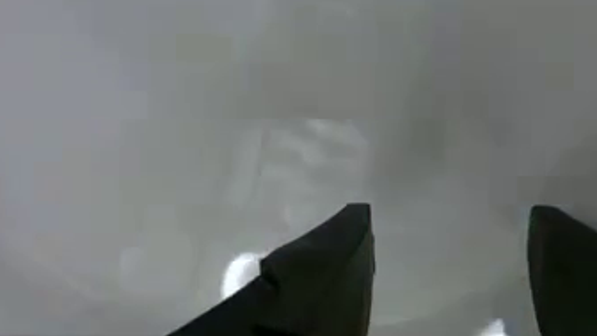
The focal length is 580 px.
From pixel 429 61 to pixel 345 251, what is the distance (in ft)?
0.140

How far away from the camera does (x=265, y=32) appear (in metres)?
0.113

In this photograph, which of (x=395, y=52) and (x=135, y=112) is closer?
(x=395, y=52)

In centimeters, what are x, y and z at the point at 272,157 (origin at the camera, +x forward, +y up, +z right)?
(12.7, 0.2, -0.5)

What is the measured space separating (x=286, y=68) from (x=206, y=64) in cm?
1.7

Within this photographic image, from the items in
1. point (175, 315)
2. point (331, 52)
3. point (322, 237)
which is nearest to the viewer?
point (322, 237)

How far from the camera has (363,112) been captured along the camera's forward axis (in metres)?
0.115

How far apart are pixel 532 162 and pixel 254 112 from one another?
2.29 inches

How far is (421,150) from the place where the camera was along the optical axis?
0.117 metres

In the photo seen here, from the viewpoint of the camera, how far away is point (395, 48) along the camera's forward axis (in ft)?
0.350

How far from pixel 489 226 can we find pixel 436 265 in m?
0.016

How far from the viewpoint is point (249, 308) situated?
68 millimetres

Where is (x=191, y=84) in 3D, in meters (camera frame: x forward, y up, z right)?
(0.124, 0.018, -0.022)

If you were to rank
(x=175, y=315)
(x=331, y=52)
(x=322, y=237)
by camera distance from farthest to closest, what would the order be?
(x=175, y=315) > (x=331, y=52) > (x=322, y=237)

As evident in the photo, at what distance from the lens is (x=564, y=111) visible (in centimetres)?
10.5

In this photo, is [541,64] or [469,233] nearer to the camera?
[541,64]

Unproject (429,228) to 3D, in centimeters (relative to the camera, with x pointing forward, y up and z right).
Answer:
(12.6, -1.3, 2.9)

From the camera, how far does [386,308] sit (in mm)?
142

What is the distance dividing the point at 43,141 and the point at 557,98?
114mm

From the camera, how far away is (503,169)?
0.375 ft

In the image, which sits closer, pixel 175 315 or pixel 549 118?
pixel 549 118

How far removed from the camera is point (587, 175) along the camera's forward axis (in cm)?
11.0

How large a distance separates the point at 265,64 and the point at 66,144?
0.054m
